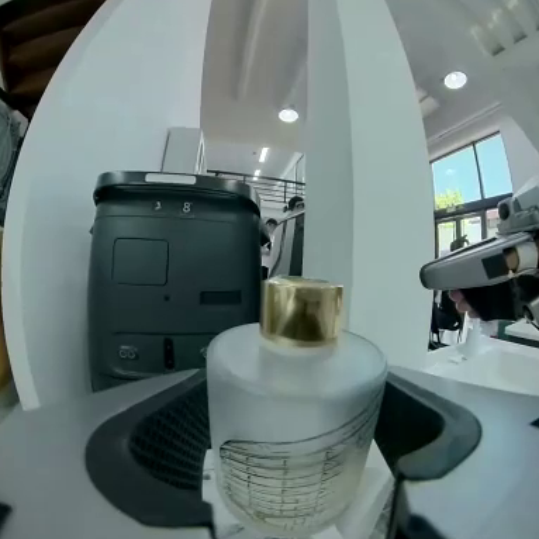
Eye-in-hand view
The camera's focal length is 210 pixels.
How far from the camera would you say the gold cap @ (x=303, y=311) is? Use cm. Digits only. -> 8.4
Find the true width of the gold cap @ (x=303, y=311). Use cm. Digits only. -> 3.3
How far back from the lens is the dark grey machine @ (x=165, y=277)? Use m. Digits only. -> 0.496
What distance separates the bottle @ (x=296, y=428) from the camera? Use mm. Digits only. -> 72
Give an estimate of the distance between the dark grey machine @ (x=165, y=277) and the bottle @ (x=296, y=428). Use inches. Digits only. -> 21.3
